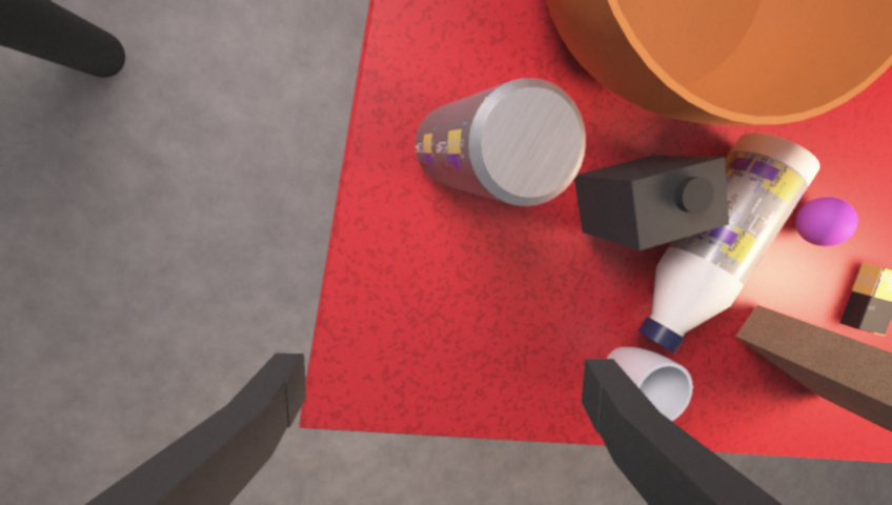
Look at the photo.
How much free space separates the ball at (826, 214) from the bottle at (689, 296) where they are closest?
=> About 3.5cm.
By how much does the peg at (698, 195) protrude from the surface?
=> About 0.7cm.
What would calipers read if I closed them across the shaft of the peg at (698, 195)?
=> About 2.2cm.
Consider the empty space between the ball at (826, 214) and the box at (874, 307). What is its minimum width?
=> About 6.4cm.
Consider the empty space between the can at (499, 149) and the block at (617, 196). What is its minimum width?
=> About 6.6cm.
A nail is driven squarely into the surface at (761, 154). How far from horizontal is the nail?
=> About 30°.
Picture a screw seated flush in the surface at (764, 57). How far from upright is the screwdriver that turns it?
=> About 67°.
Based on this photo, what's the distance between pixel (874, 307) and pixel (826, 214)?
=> About 12.2cm.
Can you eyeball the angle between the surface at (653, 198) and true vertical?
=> About 90°.
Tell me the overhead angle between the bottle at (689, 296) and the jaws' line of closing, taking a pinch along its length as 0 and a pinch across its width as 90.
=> About 58°.
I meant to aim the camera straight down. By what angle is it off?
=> About 18°.
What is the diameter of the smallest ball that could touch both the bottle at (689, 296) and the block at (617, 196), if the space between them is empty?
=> About 1.1cm.
